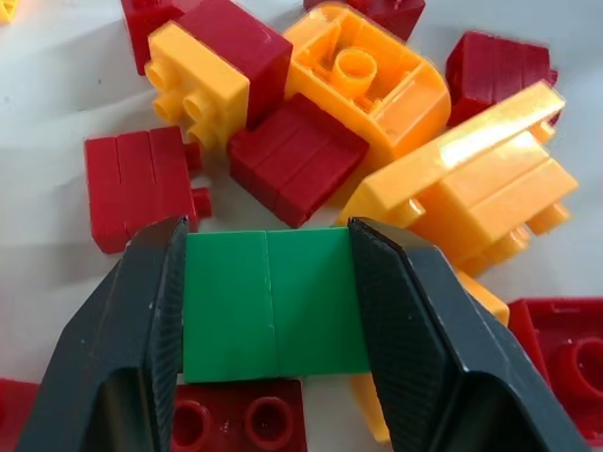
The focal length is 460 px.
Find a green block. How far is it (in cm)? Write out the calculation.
Position in the image: (278, 296)
Opposite edges: (269, 230), (276, 378)
Apparent size = √((276 − 269)² + (378 − 230)²) = 148 px
Physical size ≈ 3.1 cm
Distance = focal length × physical size ÷ apparent size = 460 × 3.1 ÷ 148 = 9.6 cm
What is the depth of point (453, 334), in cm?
6.2
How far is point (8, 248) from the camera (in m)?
0.131
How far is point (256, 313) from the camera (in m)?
0.095
